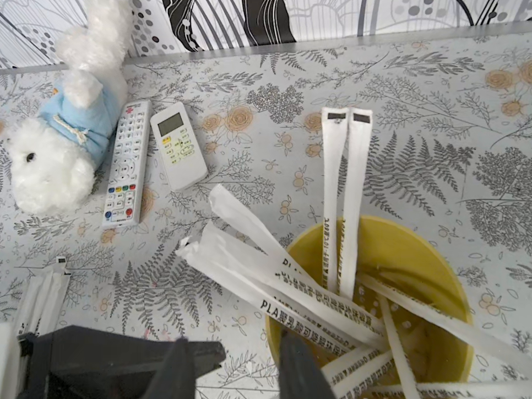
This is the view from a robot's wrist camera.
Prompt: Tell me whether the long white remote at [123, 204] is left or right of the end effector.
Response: left

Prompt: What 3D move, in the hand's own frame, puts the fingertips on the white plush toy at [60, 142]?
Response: 22.8cm to the left, 11.8cm down, 35.9cm forward

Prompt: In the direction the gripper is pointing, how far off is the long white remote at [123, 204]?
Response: 33.3cm

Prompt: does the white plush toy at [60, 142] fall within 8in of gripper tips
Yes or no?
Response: no

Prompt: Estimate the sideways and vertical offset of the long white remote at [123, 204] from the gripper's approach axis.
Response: 15.1cm to the left, 18.9cm down

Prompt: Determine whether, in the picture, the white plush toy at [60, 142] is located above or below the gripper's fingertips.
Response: above

